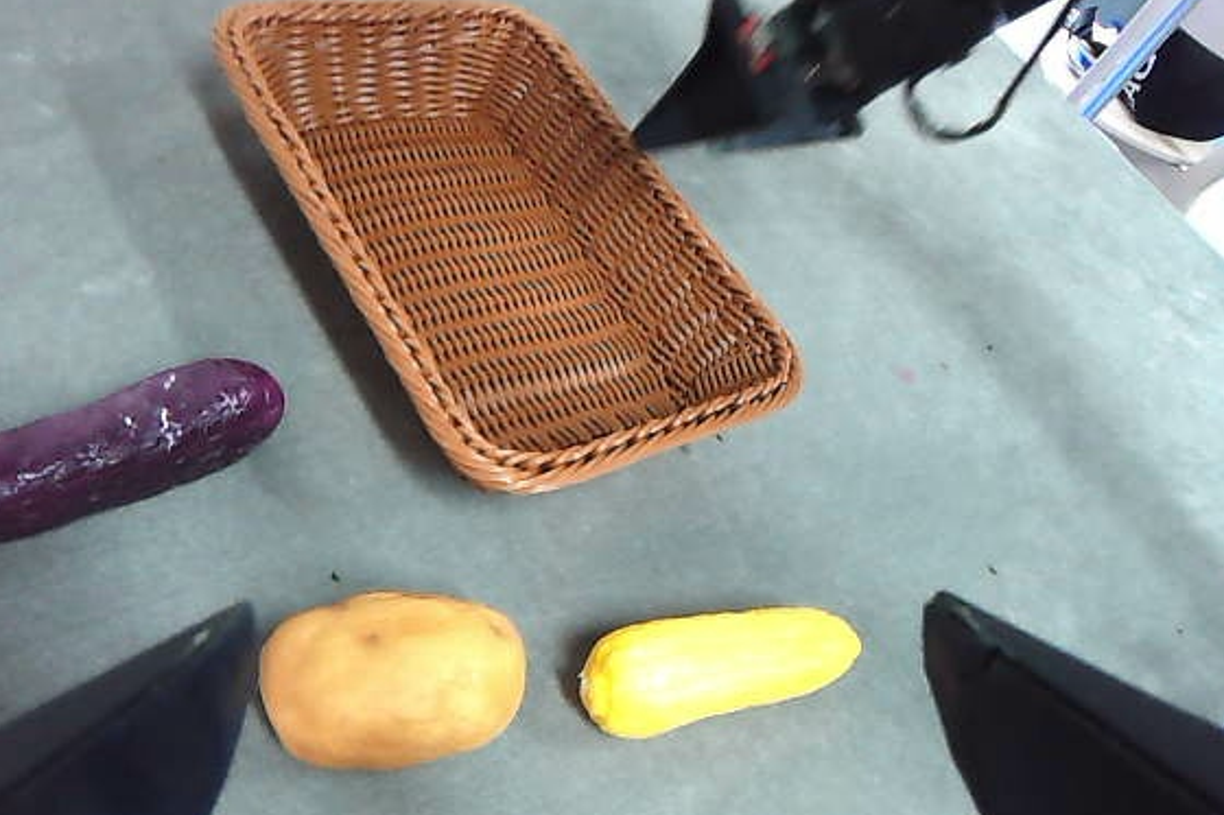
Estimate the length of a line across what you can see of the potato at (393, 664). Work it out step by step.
Actual size ≈ 5.9 cm
Edge pixels: (393, 591), (393, 768)
Apparent size = 768 - 591 = 177 px
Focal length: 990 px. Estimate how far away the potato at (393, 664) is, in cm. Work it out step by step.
Distance from the camera = focal length × actual size / apparent size = 990 × 5.9 / 177 = 33.0 cm
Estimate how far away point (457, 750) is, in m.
0.341
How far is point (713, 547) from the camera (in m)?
0.480
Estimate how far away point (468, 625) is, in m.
0.348
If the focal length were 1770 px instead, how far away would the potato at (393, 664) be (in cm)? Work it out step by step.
Distance from the camera = focal length × actual size / apparent size = 1770 × 5.9 / 177 = 59.0 cm
